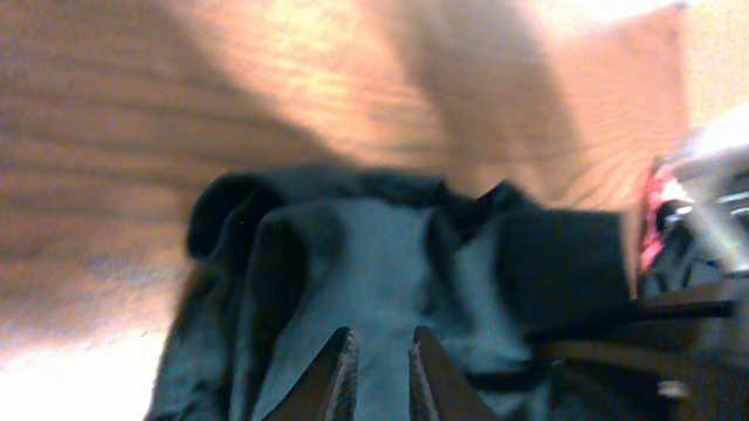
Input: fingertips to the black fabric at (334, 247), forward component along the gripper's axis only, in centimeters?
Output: 7.8 cm ahead.
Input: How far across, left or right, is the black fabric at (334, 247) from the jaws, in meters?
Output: I'd say 0.019 m to the left.
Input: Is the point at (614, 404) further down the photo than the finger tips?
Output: Yes.
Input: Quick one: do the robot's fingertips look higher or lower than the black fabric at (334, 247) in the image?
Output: In the image, the robot's fingertips appear lower than the black fabric at (334, 247).
